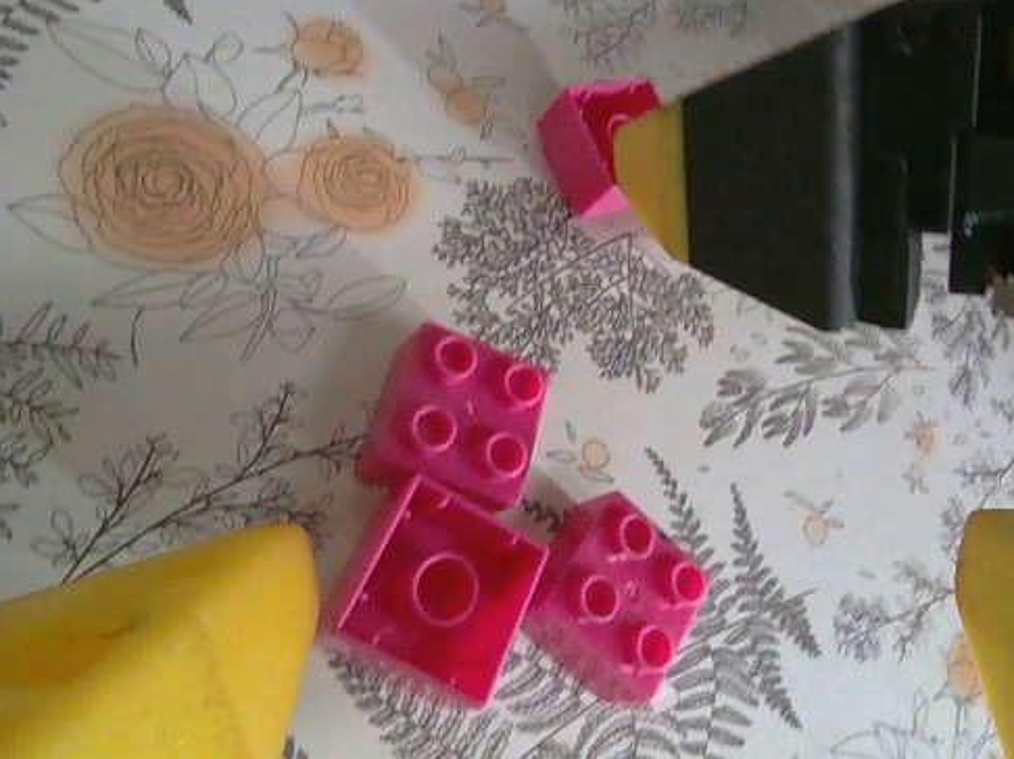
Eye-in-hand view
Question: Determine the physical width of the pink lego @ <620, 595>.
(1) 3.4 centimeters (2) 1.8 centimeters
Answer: (1) 3.4 centimeters

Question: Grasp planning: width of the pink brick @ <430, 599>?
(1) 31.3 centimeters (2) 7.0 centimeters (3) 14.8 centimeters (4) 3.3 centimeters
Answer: (4) 3.3 centimeters

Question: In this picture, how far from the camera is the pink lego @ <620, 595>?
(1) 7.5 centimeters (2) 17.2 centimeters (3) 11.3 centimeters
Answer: (2) 17.2 centimeters

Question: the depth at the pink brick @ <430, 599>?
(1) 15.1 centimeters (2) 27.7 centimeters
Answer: (1) 15.1 centimeters

